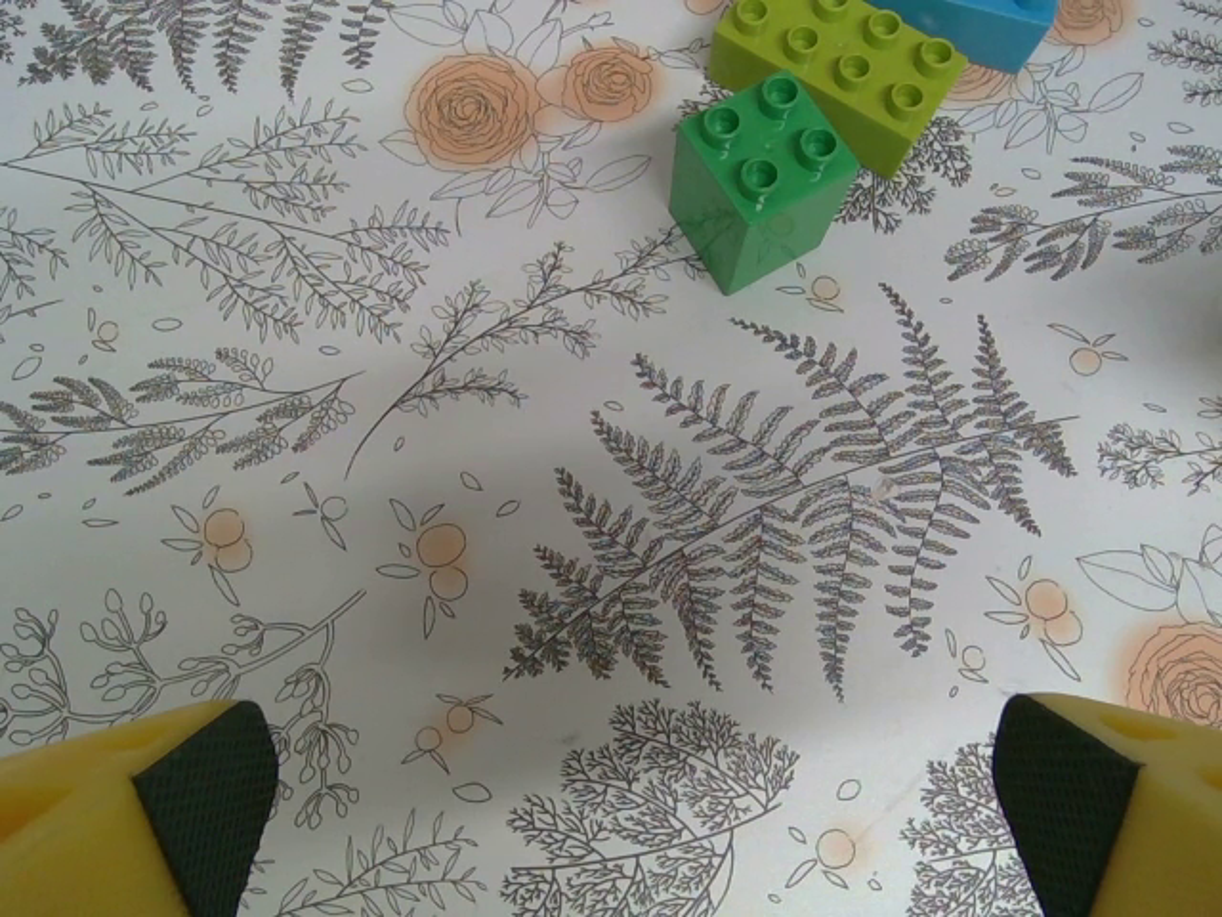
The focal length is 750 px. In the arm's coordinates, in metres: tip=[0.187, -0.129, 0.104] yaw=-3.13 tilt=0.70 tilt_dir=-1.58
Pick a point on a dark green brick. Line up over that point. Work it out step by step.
Dark green brick: pixel (764, 172)
Going straight down, the gripper lands at: (623, 691)
Gap right in the picture ≈ 0.033 m
Gap up in the picture ≈ 0.117 m
Picture right, in the arm's axes = (cos(yaw), sin(yaw)) = (cos(-3.13), sin(-3.13)) = (-1.000, -0.012)
Picture up, in the arm's axes = (-sin(yaw), cos(yaw)) = (0.012, -1.000)
Move = gap right × picture right + gap up × picture up = 0.033 × (-1.000, -0.012) + 0.117 × (0.012, -1.000) = (-0.032, -0.117) m
Goal = tip + move = (0.187, -0.129) + (-0.032, -0.117) = (0.155, -0.246) m
Length of the move = √((-0.032)² + (-0.117)²) = 0.121 m
Lined up before moving (within 0.02 m)? 0.121 ≥ 0.02, so no
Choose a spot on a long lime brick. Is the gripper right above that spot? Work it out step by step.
Long lime brick: pixel (841, 67)
Going straight down, the gripper lands at: (623, 691)
Gap right in the picture ≈ 0.060 m
Gap up in the picture ≈ 0.159 m
Picture right, in the arm's axes = (cos(yaw), sin(yaw)) = (cos(-3.13), sin(-3.13)) = (-1.000, -0.012)
Picture up, in the arm's axes = (-sin(yaw), cos(yaw)) = (0.012, -1.000)
Move = gap right × picture right + gap up × picture up = 0.060 × (-1.000, -0.012) + 0.159 × (0.012, -1.000) = (-0.058, -0.160) m
Goal = tip + move = (0.187, -0.129) + (-0.058, -0.160) = (0.129, -0.289) m
Length of the move = √((-0.058)² + (-0.160)²) = 0.170 m
Lined up (within 0.02 m)? 0.170 ≥ 0.02, so no
